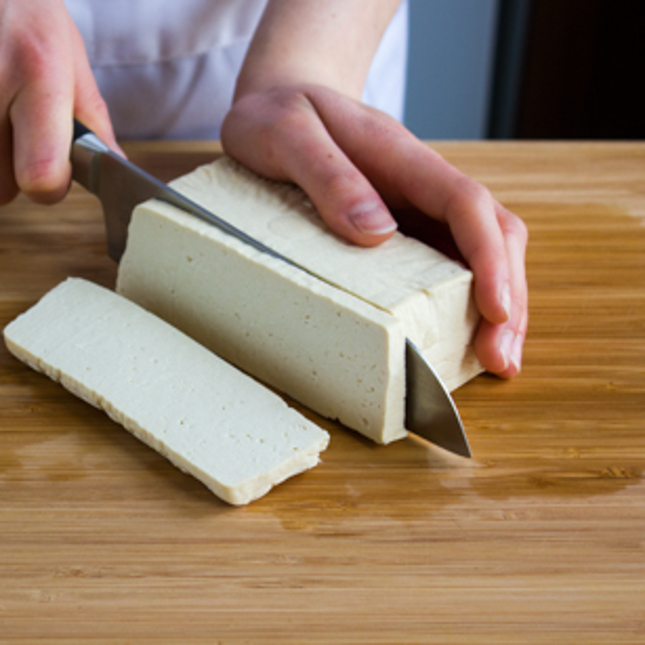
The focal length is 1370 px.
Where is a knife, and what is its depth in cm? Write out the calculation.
Pixel: (141, 188)
Edge pixels: (74, 150), (469, 452)
Size in the image = sqrt((469 - 74)**2 + (452 - 150)**2) = 497 px
Actual size ~ 18.8 cm
Depth = focal length * actual size / size in the image = 1370 * 18.8 / 497 = 51.8 cm
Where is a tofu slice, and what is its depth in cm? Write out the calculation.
Pixel: (164, 389)
Edge pixels: (30, 309), (303, 469)
Size in the image = sqrt((303 - 30)**2 + (469 - 309)**2) = 316 px
Actual size ~ 10.8 cm
Depth = focal length * actual size / size in the image = 1370 * 10.8 / 316 = 46.8 cm
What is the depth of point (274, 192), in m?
0.52
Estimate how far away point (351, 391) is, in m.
0.47
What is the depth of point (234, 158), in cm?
54.0
